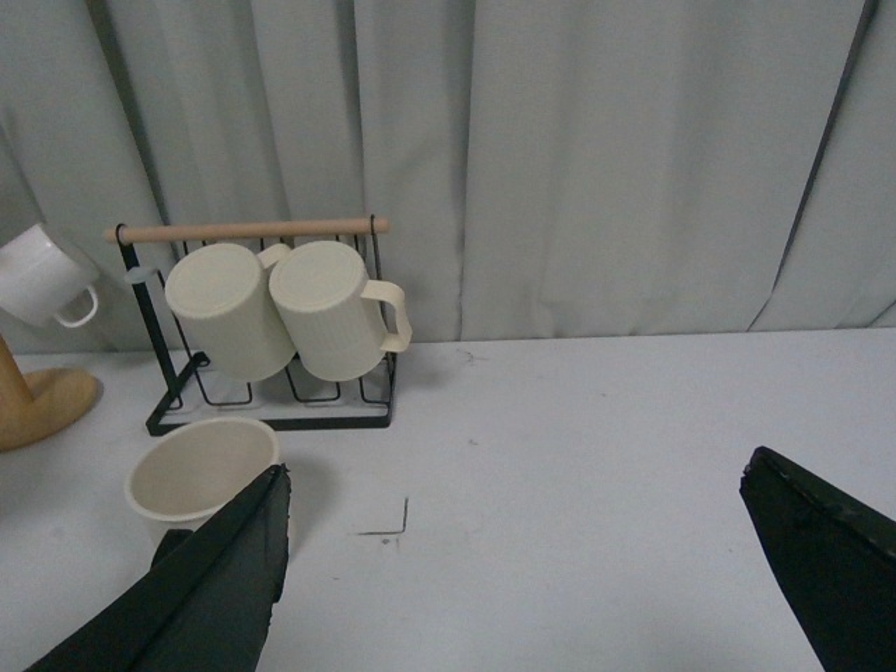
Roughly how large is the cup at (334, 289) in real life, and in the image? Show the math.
True span ~ 11.5 cm
Opposite edges: (311, 242), (372, 367)
Apparent span = sqrt((372 - 311)**2 + (367 - 242)**2) = 139 px
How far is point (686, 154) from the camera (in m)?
0.508
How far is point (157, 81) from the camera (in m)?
0.477
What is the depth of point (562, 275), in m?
0.582
